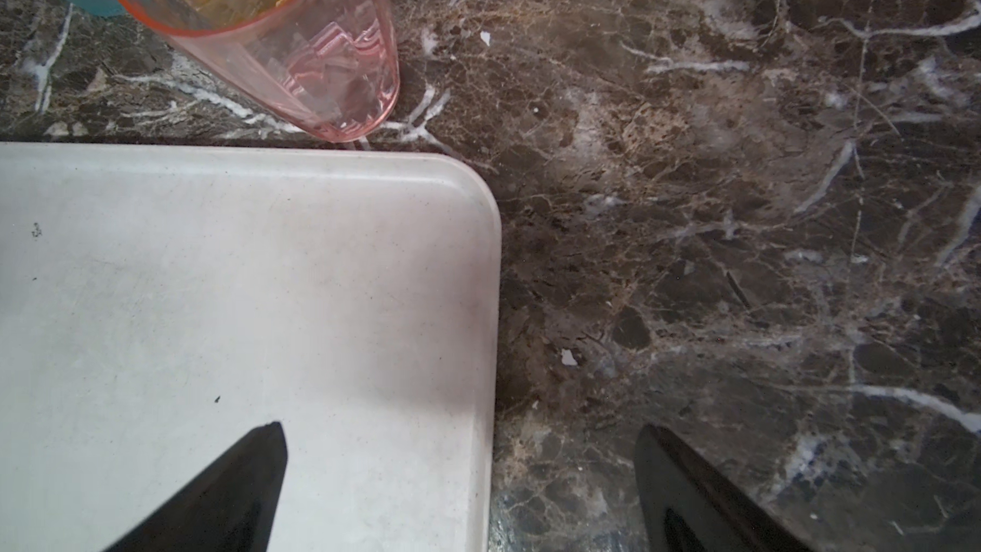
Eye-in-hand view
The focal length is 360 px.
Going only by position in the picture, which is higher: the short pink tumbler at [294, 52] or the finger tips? the short pink tumbler at [294, 52]
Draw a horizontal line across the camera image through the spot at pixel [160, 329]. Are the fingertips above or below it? below
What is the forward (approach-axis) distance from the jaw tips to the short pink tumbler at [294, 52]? 6.7cm
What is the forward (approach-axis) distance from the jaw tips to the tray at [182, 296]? 8.8cm
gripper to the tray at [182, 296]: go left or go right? left
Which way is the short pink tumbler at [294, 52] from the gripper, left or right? left
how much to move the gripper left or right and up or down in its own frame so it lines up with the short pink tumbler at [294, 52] left 5.4cm, up 8.5cm
